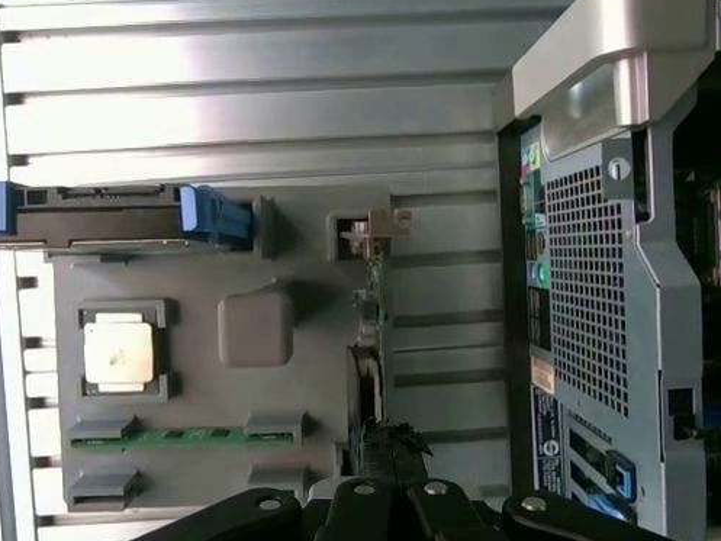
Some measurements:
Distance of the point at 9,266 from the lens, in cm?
About 37.1 centimetres.
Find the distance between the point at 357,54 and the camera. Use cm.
About 37.0 centimetres.
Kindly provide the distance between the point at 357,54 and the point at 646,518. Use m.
About 0.303 metres.
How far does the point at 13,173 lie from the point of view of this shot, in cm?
About 37.1 centimetres.
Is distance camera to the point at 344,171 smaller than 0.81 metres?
Yep.
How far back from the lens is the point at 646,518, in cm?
About 22.6 centimetres.
